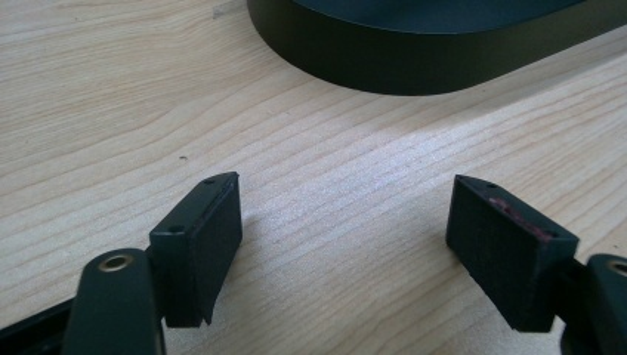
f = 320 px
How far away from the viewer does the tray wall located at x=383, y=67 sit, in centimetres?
around 12.9 cm
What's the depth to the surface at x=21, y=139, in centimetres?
around 12.9 cm
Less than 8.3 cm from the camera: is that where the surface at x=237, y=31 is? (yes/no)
no
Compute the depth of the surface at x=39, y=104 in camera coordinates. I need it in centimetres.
around 13.8 cm
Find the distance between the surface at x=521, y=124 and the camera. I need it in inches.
around 5.3 in
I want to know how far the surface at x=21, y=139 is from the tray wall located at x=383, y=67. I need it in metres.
around 0.150 m
